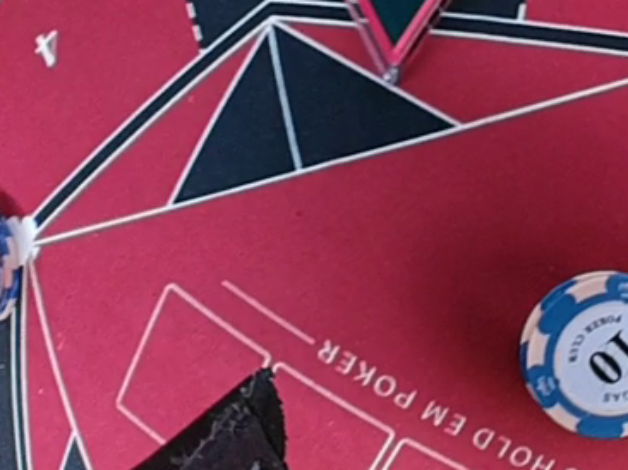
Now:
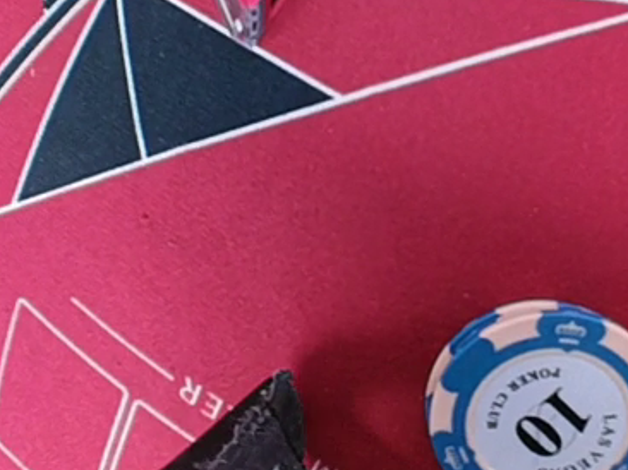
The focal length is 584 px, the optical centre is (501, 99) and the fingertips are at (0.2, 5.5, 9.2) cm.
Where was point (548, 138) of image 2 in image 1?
[608, 156]
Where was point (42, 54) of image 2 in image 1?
[199, 85]
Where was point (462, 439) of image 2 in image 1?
[550, 371]
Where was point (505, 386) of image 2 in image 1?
[582, 329]
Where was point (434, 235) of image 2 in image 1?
[528, 225]
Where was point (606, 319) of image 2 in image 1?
out of view
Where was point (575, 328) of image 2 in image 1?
out of view
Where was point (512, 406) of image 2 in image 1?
[587, 344]
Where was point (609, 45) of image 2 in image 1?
out of view
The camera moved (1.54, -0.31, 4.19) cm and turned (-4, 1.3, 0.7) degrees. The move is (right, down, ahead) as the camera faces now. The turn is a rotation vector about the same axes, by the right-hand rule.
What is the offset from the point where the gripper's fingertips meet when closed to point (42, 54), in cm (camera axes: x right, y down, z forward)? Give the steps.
In image 1: (199, 85)
Lens distortion: too large to triangulate
Depth ≈ 10.1 cm
Right of the camera ≈ -10.2 cm
Down from the camera ≈ -1.0 cm
From the fingertips = (right, down, depth) - fingertips = (-10.2, -1.0, 10.1) - (0.2, 5.5, 9.2) = (-10.4, -6.5, 0.9) cm
Between the fingers? no
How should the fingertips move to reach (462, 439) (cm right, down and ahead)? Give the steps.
In image 1: (550, 371)
Lens distortion: too large to triangulate
Depth ≈ 8.4 cm
Right of the camera ≈ -0.6 cm
Down from the camera ≈ 5.6 cm
From the fingertips = (right, down, depth) - fingertips = (-0.6, 5.6, 8.4) - (0.2, 5.5, 9.2) = (-0.8, 0.1, -0.8) cm
Between the fingers? yes
